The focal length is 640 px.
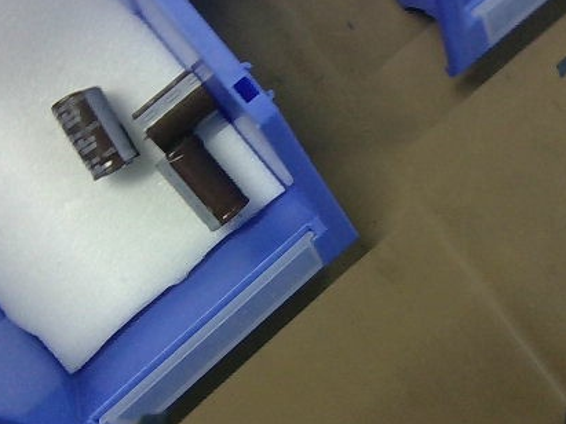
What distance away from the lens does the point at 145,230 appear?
39.2 cm

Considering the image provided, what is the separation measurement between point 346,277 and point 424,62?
0.517ft

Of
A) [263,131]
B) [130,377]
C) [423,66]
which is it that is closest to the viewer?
[263,131]

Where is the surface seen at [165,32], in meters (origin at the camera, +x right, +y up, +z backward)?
(-0.059, 0.091, -0.325)

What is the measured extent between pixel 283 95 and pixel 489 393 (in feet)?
0.856

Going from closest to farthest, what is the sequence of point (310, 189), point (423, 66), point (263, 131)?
1. point (263, 131)
2. point (310, 189)
3. point (423, 66)

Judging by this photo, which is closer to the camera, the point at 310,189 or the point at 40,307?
the point at 310,189

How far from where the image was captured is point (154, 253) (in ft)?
1.295

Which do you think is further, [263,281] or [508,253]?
[508,253]

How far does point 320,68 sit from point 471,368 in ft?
0.787

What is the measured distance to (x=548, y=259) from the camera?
455 mm

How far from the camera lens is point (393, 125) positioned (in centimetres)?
43.2

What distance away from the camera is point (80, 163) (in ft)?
1.256

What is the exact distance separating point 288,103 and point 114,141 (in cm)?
12.1

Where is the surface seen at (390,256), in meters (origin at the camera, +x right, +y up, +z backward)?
(0.075, -0.031, -0.442)

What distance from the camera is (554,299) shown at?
45.9cm

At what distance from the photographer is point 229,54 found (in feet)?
0.919

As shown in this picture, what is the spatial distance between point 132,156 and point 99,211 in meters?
0.046

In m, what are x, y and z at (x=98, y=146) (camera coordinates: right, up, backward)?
(-0.101, 0.036, -0.354)

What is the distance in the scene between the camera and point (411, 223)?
441 millimetres

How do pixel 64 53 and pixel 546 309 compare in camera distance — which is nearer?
pixel 64 53

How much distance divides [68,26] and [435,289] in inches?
11.53

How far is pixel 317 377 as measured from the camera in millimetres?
444
